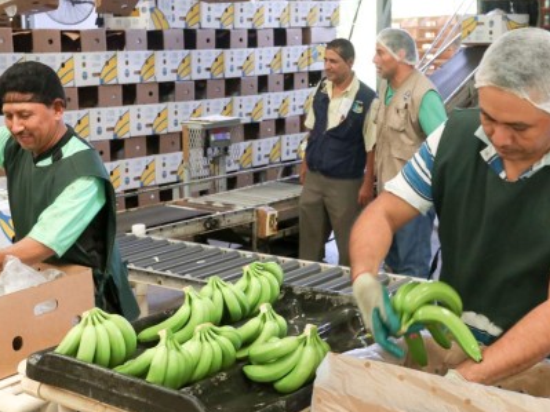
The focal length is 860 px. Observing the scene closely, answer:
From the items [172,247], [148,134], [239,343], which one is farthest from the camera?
[148,134]

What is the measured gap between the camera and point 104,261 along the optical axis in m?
2.73

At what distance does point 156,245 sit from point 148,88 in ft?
11.9

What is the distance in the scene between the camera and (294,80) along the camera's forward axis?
31.4 feet

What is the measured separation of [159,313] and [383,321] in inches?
27.7

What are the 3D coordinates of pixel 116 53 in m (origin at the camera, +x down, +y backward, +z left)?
(-1.35, -7.66, 1.40)

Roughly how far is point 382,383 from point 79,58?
633 cm

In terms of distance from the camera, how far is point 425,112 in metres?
5.01

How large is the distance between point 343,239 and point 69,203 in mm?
3337

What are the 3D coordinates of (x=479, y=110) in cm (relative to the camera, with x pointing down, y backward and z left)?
(-22, -199, -47)

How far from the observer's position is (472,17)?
8024mm

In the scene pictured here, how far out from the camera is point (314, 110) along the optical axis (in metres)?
5.64

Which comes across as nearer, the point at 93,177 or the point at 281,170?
the point at 93,177

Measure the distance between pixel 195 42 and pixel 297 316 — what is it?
6.53 metres

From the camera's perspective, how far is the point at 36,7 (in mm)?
5158

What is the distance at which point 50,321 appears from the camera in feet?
7.53

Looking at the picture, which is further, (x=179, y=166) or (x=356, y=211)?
(x=179, y=166)

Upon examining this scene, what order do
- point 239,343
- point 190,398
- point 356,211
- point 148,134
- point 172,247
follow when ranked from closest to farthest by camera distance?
point 190,398 → point 239,343 → point 172,247 → point 356,211 → point 148,134

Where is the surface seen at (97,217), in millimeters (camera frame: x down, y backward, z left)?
(34, -2693, 557)

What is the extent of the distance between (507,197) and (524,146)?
17 cm

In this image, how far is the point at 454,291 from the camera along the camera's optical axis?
189 cm

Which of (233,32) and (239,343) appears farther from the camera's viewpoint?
(233,32)

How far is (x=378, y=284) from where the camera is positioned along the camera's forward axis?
1829 millimetres
